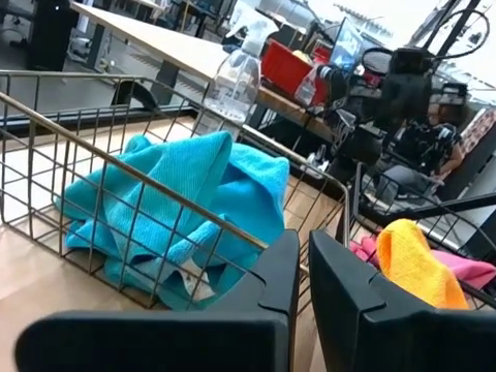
Is the pointing axis of your fingers within 3 cm of the blue towel seen at <245, 174>? (Y/N)
N

Suppose you drive the end effector forward by 20 cm. Would you still come up short of the blue towel seen at <245, 174>? (Y/N)
Y

